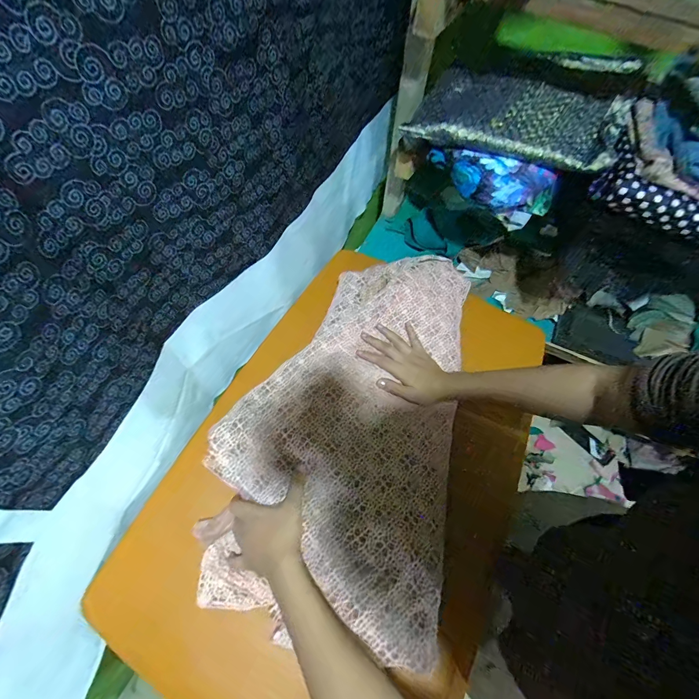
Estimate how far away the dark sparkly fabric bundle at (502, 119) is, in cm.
62.7
